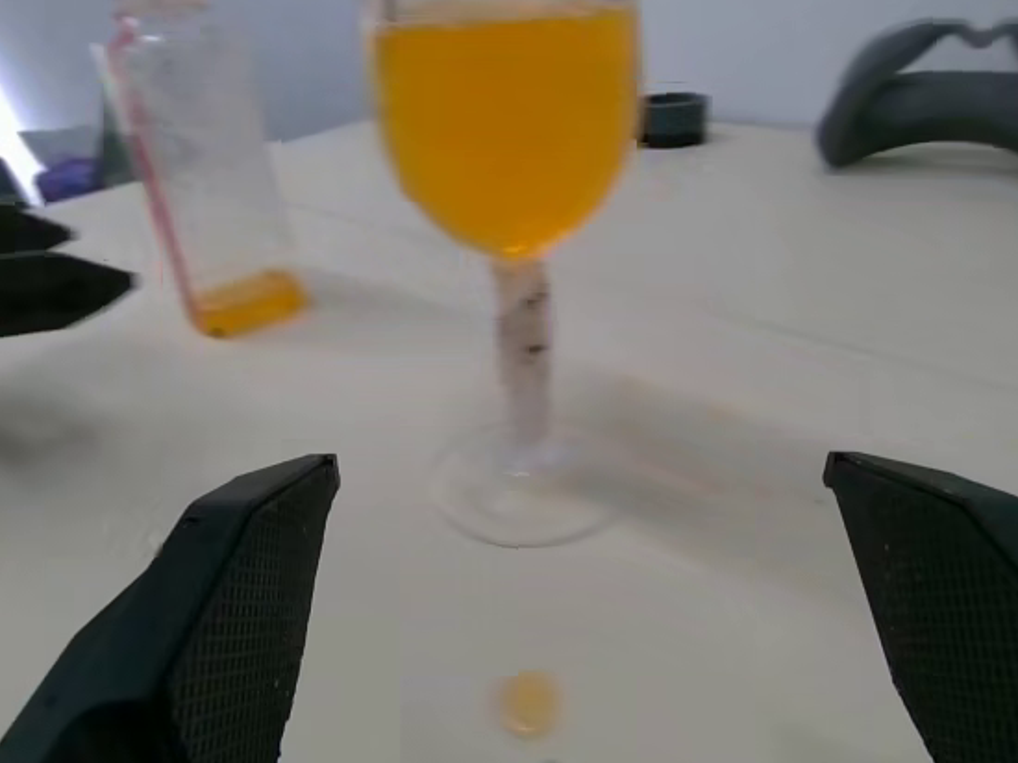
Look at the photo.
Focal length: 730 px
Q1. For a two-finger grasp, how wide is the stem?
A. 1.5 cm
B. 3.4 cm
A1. A

